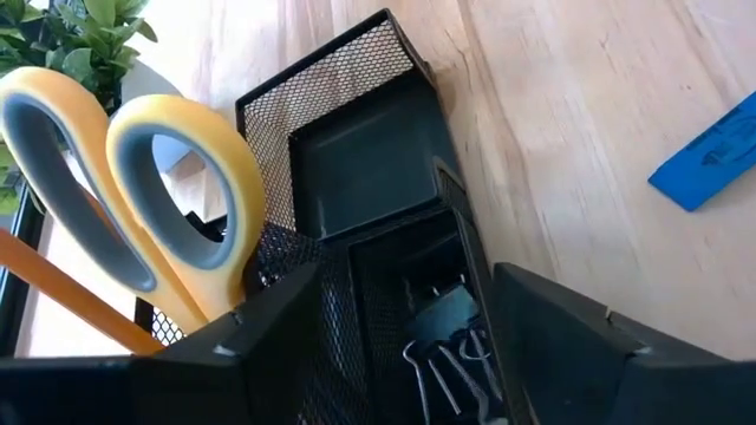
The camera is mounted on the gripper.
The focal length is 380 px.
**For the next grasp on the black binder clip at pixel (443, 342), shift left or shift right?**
Right.

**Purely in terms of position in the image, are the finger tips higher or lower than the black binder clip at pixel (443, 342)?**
Higher.

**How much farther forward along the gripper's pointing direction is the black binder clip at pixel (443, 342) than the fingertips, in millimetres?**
48 mm.

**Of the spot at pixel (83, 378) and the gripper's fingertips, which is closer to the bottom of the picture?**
The spot at pixel (83, 378).

